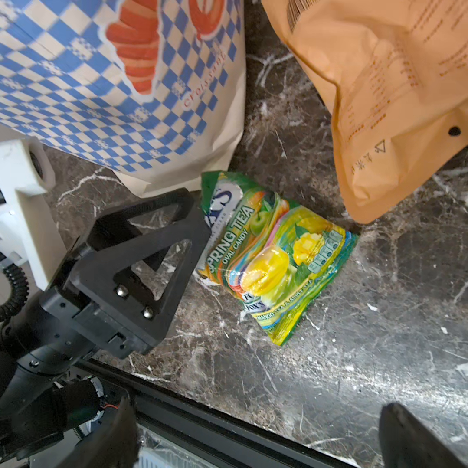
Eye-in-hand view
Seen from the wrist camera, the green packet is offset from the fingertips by 17 millimeters to the right.
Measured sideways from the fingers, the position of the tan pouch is 115 millimeters to the right.
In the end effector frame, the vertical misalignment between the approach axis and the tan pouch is 102 millimeters up.
